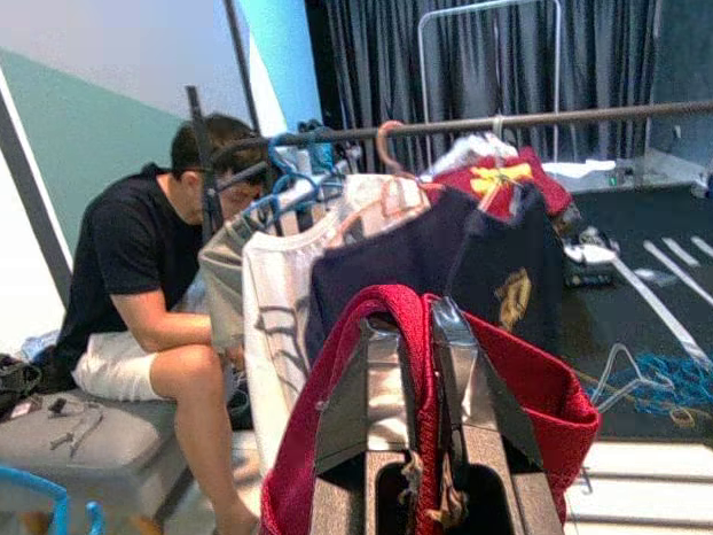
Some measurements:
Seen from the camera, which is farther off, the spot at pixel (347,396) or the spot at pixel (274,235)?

spot at pixel (274,235)

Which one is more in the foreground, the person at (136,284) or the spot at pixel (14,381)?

person at (136,284)

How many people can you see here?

There is one person in view.

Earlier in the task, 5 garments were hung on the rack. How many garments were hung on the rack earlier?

5 garments

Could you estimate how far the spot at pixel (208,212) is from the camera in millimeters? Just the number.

720

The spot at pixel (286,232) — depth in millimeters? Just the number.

663

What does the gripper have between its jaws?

A piece of red fabric

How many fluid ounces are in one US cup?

8 fluid ounces

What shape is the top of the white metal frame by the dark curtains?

An upside-down U with rounded corners

